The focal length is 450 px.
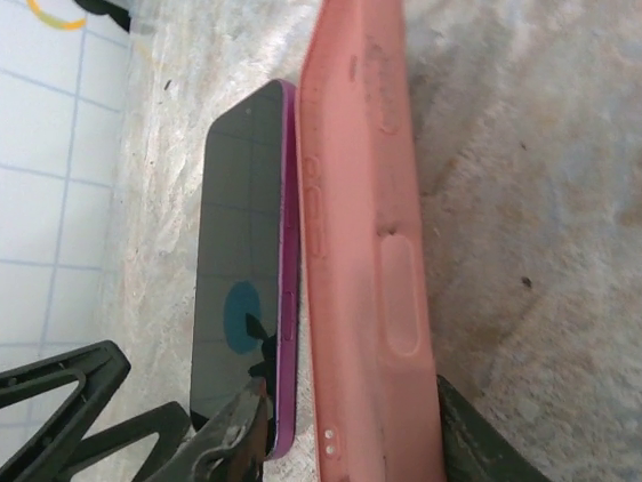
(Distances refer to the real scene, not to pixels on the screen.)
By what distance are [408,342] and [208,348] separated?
0.14 meters

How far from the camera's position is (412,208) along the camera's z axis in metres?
0.08

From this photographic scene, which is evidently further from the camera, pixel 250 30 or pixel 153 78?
pixel 153 78

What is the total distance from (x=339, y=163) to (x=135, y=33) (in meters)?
0.36

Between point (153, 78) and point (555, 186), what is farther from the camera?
point (153, 78)

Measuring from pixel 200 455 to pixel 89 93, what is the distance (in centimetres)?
49.2

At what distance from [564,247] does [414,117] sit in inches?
2.44

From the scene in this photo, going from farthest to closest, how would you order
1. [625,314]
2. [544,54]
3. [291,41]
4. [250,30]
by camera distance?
[250,30] → [291,41] → [544,54] → [625,314]

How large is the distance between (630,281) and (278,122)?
0.429 ft

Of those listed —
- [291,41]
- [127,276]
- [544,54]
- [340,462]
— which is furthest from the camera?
[127,276]

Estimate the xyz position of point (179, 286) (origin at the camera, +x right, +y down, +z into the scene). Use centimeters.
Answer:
(-7.8, 2.5, 25.1)

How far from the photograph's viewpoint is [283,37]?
206 mm

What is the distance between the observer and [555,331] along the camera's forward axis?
9.6 centimetres

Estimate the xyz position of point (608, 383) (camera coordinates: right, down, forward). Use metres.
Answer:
(0.058, 0.029, 0.087)

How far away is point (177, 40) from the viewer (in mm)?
321

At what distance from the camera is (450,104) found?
0.13 metres

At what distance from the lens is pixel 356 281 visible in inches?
5.10

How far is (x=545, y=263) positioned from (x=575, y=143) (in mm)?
28

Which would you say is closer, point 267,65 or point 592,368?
point 592,368

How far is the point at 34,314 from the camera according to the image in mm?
400

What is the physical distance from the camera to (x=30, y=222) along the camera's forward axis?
410mm

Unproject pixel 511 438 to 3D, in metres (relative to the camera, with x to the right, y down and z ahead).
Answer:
(0.043, 0.045, 0.100)

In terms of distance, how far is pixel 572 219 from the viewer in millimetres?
97
